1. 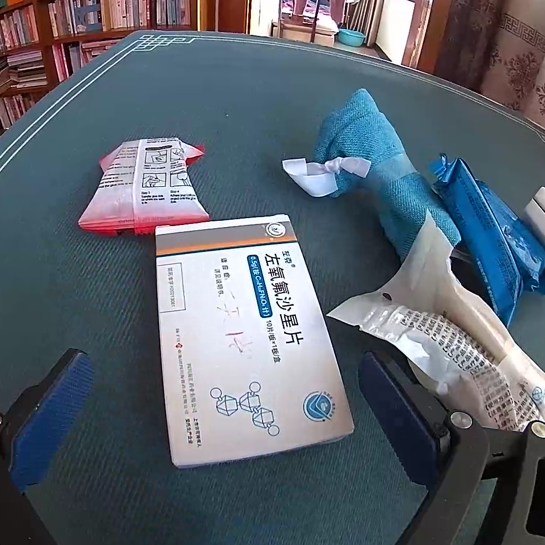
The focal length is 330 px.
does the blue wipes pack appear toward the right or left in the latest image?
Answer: right
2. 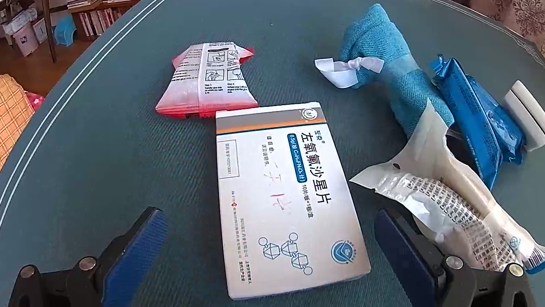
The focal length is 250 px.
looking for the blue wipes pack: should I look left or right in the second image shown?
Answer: right
